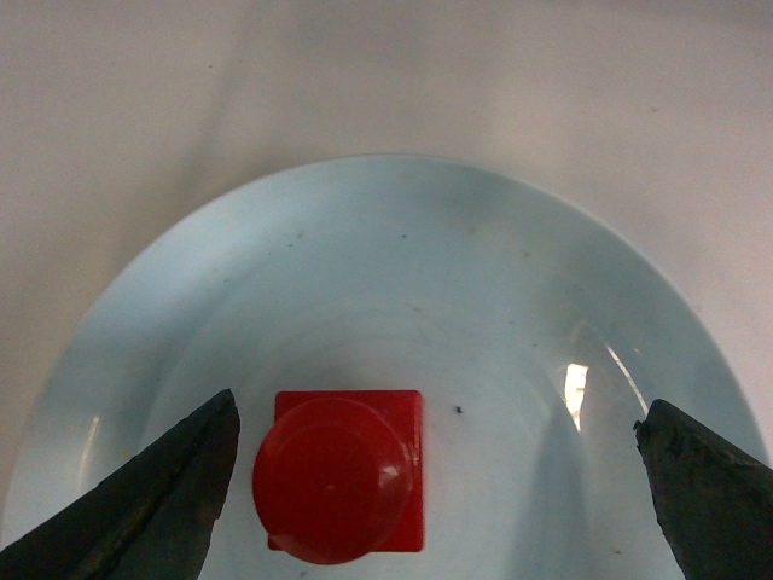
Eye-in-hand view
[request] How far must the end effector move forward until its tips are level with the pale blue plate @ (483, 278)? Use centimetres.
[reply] 4.9cm.
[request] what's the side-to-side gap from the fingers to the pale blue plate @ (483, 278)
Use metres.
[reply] 0.016m to the right.
